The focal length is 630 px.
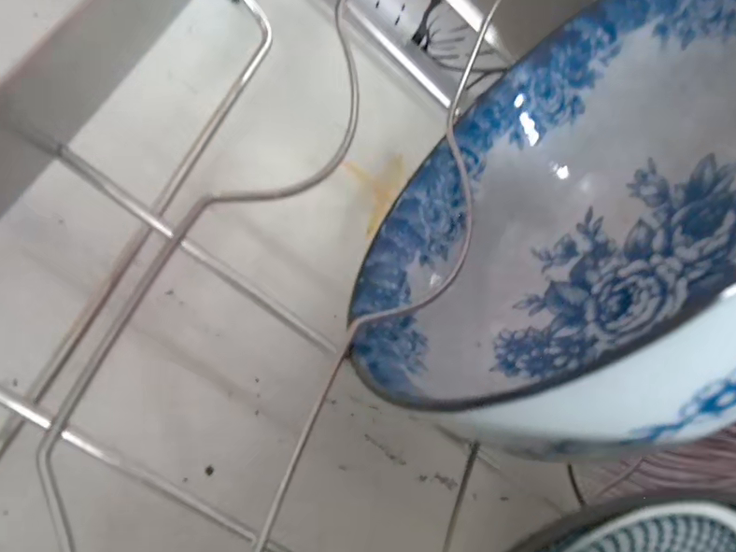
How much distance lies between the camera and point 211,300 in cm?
17.1

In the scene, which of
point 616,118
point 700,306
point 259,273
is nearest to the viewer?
point 700,306

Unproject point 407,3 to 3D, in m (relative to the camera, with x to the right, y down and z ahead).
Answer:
(0.015, -0.083, 0.231)

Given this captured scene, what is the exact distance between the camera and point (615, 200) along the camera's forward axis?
0.155 m

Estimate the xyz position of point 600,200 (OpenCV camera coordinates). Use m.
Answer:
(0.058, -0.017, 0.158)

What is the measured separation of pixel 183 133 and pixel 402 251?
0.071 meters

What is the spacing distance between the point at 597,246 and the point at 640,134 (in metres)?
0.027

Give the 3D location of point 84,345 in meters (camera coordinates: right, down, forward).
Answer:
(-0.065, 0.016, 0.151)

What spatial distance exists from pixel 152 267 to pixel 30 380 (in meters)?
0.039

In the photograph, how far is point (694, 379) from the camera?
0.078 meters

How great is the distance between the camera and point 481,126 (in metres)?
0.175

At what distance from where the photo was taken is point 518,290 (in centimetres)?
15.6

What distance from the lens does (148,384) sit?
0.153m

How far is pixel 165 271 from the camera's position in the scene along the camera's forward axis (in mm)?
168

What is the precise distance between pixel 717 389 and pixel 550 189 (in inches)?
3.65

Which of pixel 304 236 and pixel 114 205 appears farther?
pixel 304 236

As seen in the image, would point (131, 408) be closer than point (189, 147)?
Yes

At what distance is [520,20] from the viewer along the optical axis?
20.7 centimetres

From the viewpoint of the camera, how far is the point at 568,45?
0.165 meters

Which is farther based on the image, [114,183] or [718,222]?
[114,183]

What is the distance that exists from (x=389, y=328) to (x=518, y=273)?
38 mm

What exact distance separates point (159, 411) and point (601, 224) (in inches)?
4.53

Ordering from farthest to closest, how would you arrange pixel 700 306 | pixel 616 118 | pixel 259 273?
pixel 259 273
pixel 616 118
pixel 700 306
